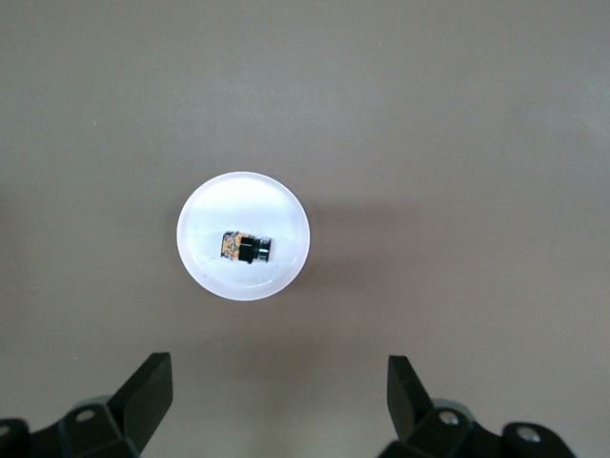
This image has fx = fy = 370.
To center the white plate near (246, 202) on the tool axis, the gripper moves 7cm left and 6cm up.
The along-axis distance from the fingertips to the white plate works out to 37cm.
